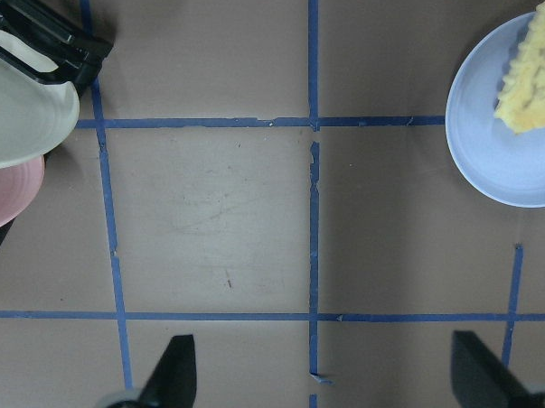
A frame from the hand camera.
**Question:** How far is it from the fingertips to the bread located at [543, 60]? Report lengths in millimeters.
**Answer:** 403

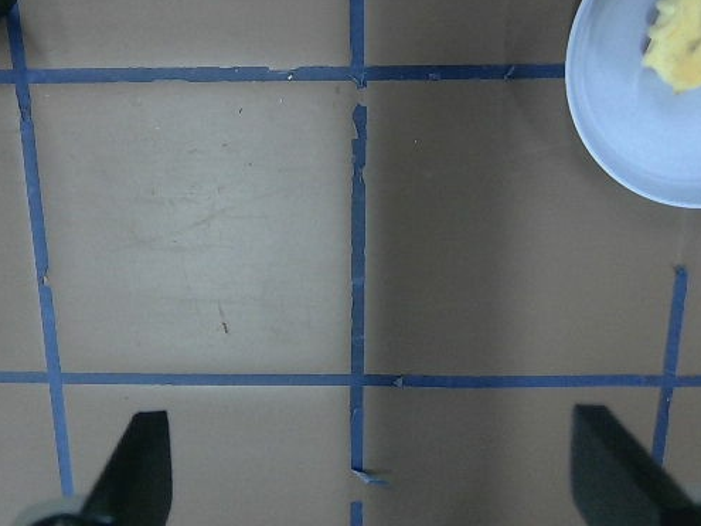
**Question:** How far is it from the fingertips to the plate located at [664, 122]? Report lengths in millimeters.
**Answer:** 393

